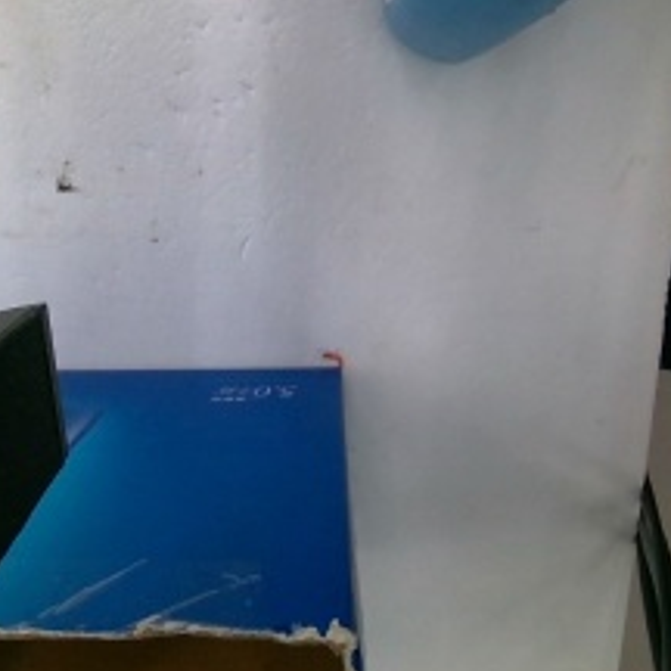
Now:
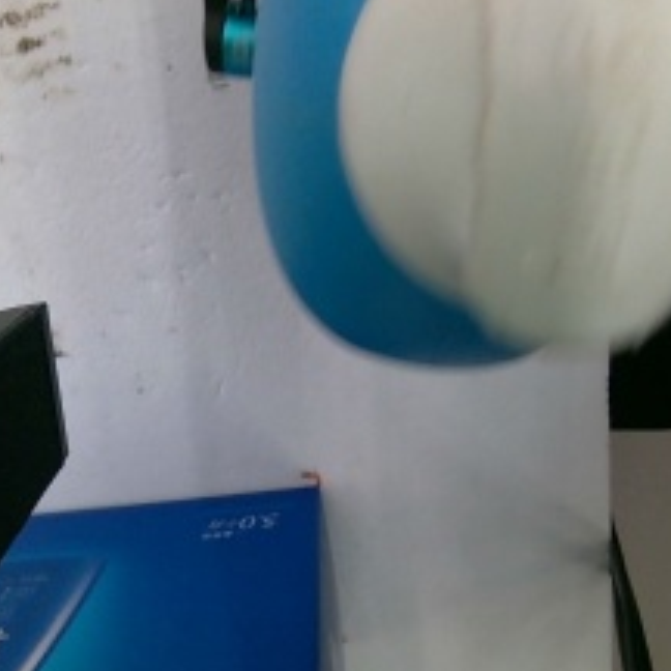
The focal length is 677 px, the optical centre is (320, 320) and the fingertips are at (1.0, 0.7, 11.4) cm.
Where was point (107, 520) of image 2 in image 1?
[105, 377]
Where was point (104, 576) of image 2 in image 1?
[100, 422]
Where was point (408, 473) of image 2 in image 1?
[437, 370]
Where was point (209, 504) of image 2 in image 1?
[219, 374]
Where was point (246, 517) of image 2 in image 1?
[261, 386]
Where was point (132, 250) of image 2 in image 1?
[164, 73]
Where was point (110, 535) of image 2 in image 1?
[108, 386]
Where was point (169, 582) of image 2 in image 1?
[174, 433]
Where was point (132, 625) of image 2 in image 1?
[132, 466]
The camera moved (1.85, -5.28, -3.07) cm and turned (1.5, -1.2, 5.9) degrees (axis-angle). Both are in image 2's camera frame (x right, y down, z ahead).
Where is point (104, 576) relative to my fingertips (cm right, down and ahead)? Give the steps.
In image 1: (100, 422)
Lens distortion: small
Without the rotation = (100, 422) rotated by (-1.5, 1.2, -5.9) degrees = (127, 461)
Parallax in y = 461 - 576 = -115 px
Pixels from centre = 461 - 320 = 141 px
Depth = (focal length * move down - pixels from centre * move ahead) / parallax = (677 * (-5.28) - 141 * (-3.07)) / (-115) = (-3574.56 - (-432.87)) / (-115) = -3141.69 / (-115) = 27.3 cm
Right of the camera = (x - centre x) * depth / focal length = (104 - 320) * 27.3 / 677 = -8.7 cm
Down from the camera = (y - centre y) * depth / focal length = (576 - 320) * 27.3 / 677 = 10.3 cm
Offset = (right, down, depth) - fingertips = (-8.7, 10.3, 27.3) - (1.0, 0.7, 11.4) = (-9.7, 9.6, 15.9) cm
If I closed now, would that point be between the fingertips? no
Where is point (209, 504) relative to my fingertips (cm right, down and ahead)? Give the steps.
In image 1: (219, 374)
Lens distortion: small
Without the rotation = (219, 374) rotated by (-1.5, 1.2, -5.9) degrees = (240, 401)
Parallax in y = 401 - 504 = -103 px
Pixels from centre = 401 - 320 = 81 px
Depth = (focal length * move down - pixels from centre * move ahead) / parallax = (677 * (-5.28) - 81 * (-3.07)) / (-103) = (-3574.56 - (-248.67)) / (-103) = -3325.89 / (-103) = 32.3 cm
Right of the camera = (x - centre x) * depth / focal length = (209 - 320) * 32.3 / 677 = -5.3 cm
Down from the camera = (y - centre y) * depth / focal length = (504 - 320) * 32.3 / 677 = 8.8 cm
Offset = (right, down, depth) - fingertips = (-5.3, 8.8, 32.3) - (1.0, 0.7, 11.4) = (-6.3, 8.1, 20.9) cm
If I closed now, would that point be between the fingertips? no
